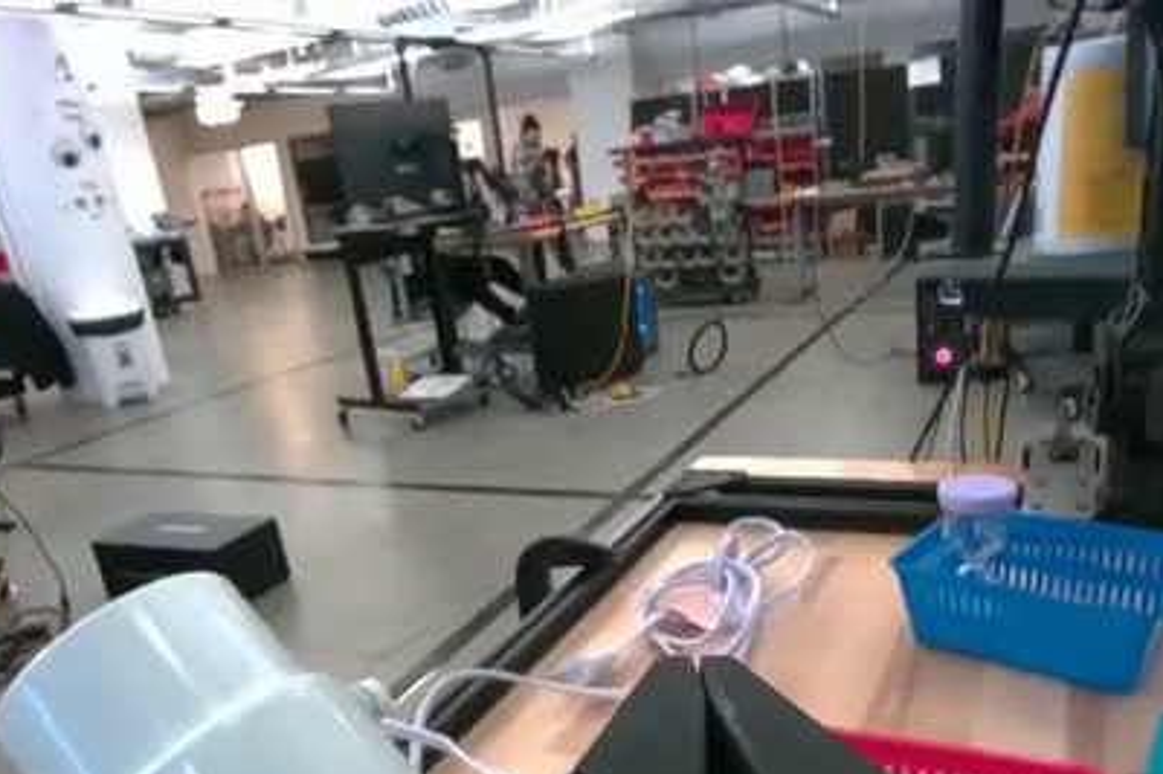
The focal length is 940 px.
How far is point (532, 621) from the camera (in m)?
0.635
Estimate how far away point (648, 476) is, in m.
3.400
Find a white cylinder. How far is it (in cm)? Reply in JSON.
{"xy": [1091, 172], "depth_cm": 96.5}
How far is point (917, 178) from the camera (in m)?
4.987
